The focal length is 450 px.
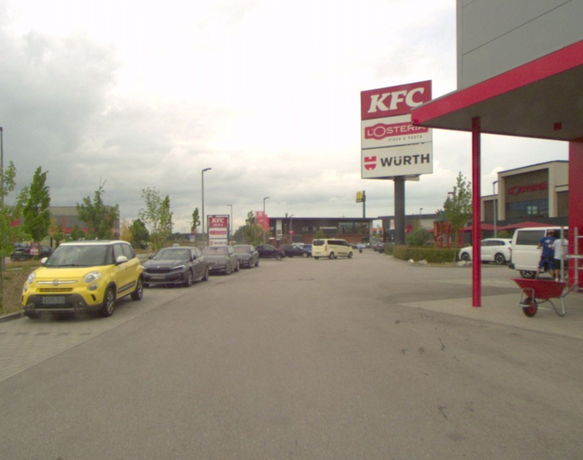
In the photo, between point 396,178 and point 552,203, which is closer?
point 552,203

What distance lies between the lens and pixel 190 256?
1654 cm

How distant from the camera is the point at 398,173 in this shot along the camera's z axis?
52.4 m

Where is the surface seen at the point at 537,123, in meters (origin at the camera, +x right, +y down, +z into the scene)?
(5.15, -2.23, 9.86)

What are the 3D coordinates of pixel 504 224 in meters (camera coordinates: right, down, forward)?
(21.67, -0.48, 47.43)

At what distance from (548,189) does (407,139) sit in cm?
1517

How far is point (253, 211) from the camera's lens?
55.5 m

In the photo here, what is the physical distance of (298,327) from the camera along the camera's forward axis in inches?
332

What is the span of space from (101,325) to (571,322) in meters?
9.18

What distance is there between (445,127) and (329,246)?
3345 centimetres

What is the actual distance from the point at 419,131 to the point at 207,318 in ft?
20.6

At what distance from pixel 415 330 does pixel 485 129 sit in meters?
5.12

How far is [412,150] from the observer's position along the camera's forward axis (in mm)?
51819

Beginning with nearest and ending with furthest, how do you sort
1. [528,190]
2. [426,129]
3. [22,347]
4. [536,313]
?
[22,347]
[536,313]
[426,129]
[528,190]

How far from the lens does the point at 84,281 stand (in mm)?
8834

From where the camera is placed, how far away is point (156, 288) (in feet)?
52.9

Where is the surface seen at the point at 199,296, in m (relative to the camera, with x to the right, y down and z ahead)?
(-2.84, 2.03, 13.34)

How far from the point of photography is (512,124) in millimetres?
9825

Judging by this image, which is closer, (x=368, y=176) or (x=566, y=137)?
(x=566, y=137)

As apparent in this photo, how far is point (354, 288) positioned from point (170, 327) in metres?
8.15

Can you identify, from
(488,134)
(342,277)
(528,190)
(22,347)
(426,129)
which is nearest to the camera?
(22,347)

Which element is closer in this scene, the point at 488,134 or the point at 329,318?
the point at 329,318

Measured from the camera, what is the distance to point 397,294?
13307 millimetres
